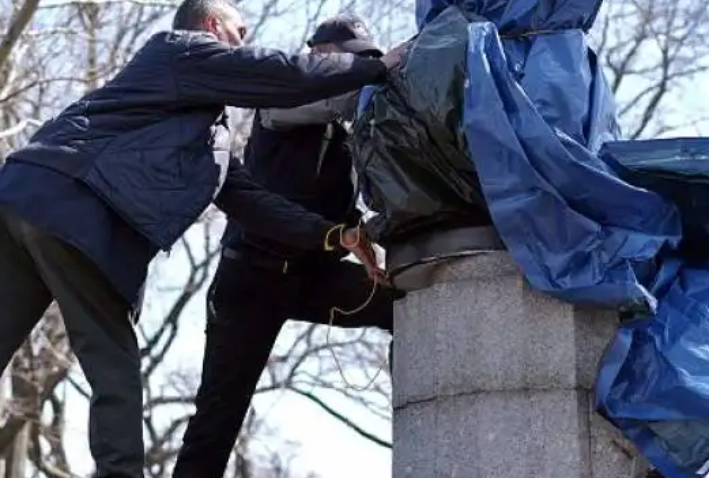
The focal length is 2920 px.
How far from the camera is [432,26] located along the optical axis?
30.5ft

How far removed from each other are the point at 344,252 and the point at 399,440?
4.41 feet

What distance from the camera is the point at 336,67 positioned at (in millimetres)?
8959

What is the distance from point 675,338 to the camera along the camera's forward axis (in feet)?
28.1

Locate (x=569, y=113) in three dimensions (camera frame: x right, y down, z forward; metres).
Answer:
(0.67, -0.39, 9.14)

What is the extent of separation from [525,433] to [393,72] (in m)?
1.41

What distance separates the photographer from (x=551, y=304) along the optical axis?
347 inches

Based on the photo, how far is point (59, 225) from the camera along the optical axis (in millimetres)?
8192

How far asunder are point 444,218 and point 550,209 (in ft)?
2.36

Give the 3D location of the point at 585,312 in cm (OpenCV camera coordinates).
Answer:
(70, 22, 879)

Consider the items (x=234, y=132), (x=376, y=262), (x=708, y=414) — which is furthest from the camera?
(x=234, y=132)

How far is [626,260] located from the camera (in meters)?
8.67

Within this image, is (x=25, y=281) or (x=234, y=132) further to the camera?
(x=234, y=132)

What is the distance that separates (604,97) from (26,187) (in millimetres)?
2097

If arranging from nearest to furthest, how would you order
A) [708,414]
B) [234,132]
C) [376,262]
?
[708,414] → [376,262] → [234,132]

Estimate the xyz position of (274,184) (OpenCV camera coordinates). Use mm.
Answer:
(-296, -201, 10765)

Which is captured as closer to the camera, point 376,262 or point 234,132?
point 376,262

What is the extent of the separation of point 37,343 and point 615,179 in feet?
74.3

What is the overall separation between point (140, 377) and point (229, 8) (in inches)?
62.5

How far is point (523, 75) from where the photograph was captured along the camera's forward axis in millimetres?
9235

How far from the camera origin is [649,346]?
8620 millimetres

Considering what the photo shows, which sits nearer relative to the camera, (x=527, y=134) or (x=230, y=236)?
(x=527, y=134)

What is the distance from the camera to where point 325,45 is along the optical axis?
34.2 ft
